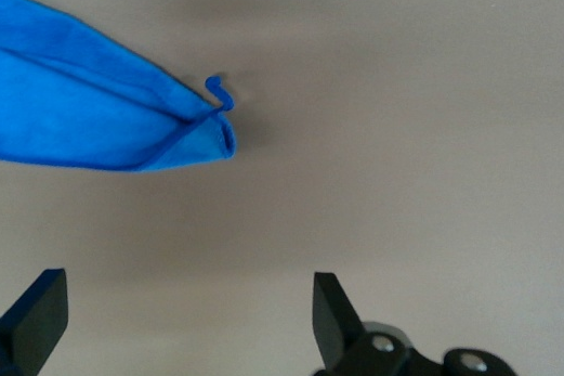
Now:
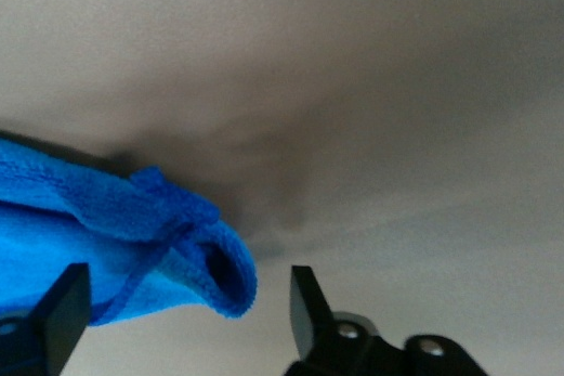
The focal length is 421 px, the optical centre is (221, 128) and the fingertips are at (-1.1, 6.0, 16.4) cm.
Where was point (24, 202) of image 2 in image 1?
[127, 90]
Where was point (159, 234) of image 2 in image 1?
[197, 115]
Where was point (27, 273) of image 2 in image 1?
[104, 133]
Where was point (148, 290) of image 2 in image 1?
[179, 150]
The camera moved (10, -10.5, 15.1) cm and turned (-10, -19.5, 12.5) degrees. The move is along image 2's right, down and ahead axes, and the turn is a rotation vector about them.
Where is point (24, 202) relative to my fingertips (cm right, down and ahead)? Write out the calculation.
Match in image 1: (127, 90)
Lens distortion: small
With the camera's turn undone = (127, 90) rotated by (10, 19.5, -12.5) degrees = (256, 21)
Disparity in x = 256 − 24 = 232 px
Pixels from centre = 256 − 221 = 35 px
Depth = (focal length × move right − pixels from centre × move ahead) ÷ disparity = (421 × 10 − 35 × 15.1) ÷ 232 = (4210 − 528.5) ÷ 232 = 3681.5 ÷ 232 = 15.9 cm
Right of the camera = (x − centre x) × depth ÷ focal length = (24 − 221) × 15.9 ÷ 421 = -7.4 cm
Down from the camera = (y − centre y) × depth ÷ focal length = (202 − 128) × 15.9 ÷ 421 = 2.8 cm
Offset = (right, down, depth) − fingertips = (-7.4, 2.8, 15.9) − (-1.1, 6.0, 16.4) = (-6.3, -3.2, -0.5) cm
Is that point where the fingertips would close? no
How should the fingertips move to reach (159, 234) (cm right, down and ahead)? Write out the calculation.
Match in image 1: (197, 115)
Lens distortion: small
With the camera's turn undone = (197, 115) rotated by (10, 19.5, -12.5) degrees = (333, 28)
Disparity in y = 28 − 234 = -206 px
Pixels from centre = 28 − 128 = -100 px
Depth = (focal length × move down − pixels from centre × move ahead) ÷ disparity = (421 × (-10.5) − (-100) × 15.1) ÷ (-206) = (-4420.5 − (-1510)) ÷ (-206) = -2910.5 ÷ (-206) = 14.1 cm
Right of the camera = (x − centre x) × depth ÷ focal length = (159 − 221) × 14.1 ÷ 421 = -2.1 cm
Down from the camera = (y − centre y) × depth ÷ focal length = (234 − 128) × 14.1 ÷ 421 = 3.6 cm
Offset = (right, down, depth) − fingertips = (-2.1, 3.6, 14.1) − (-1.1, 6.0, 16.4) = (-1.0, -2.4, -2.3) cm
Is that point where the fingertips would close? no
